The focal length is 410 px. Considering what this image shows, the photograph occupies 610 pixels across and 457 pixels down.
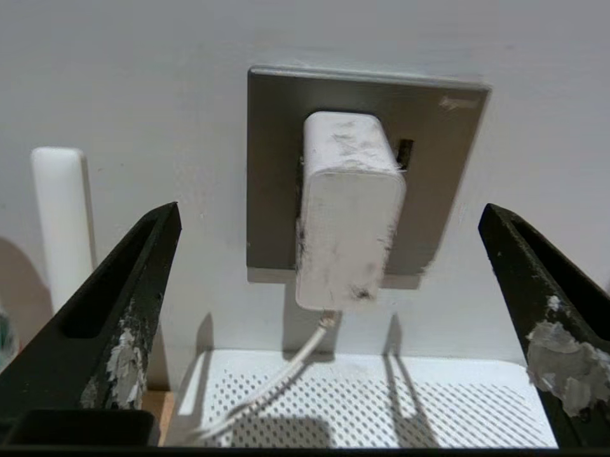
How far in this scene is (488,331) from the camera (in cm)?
24.2

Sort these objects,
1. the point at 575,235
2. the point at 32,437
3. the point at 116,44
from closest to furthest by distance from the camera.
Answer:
the point at 32,437
the point at 116,44
the point at 575,235

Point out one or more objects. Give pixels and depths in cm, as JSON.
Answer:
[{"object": "wall socket", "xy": [429, 159], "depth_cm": 17.2}]

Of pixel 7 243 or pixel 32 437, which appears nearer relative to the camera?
pixel 32 437

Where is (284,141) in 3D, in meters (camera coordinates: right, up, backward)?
(-0.008, 0.035, -0.167)

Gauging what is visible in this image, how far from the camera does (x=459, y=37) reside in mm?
161

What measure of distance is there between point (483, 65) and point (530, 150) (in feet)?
0.153

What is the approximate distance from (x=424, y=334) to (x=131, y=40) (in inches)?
8.25

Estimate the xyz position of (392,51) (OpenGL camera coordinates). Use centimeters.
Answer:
(3.4, 6.8, -16.1)

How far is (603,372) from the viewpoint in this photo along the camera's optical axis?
2.83 inches

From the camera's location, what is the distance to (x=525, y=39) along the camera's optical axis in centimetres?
16.3

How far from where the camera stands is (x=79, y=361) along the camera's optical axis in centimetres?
6.7

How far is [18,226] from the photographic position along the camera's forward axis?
0.195 metres

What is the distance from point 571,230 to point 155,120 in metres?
0.203

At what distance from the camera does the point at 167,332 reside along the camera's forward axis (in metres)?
0.234

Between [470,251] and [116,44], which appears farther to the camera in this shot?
[470,251]

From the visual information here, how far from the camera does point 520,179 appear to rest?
0.633 ft

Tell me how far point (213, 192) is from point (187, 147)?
2.3 cm
